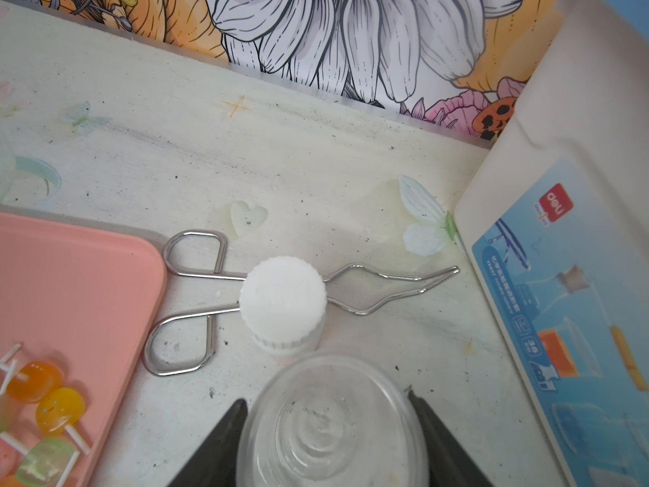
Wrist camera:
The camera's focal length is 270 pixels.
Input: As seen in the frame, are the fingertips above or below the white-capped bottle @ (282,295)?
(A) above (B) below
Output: (B)
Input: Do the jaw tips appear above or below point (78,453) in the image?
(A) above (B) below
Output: (A)
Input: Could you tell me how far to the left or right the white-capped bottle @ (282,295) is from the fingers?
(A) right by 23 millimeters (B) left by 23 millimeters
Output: (B)
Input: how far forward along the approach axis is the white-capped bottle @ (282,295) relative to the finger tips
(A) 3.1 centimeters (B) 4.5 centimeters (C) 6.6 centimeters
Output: (B)
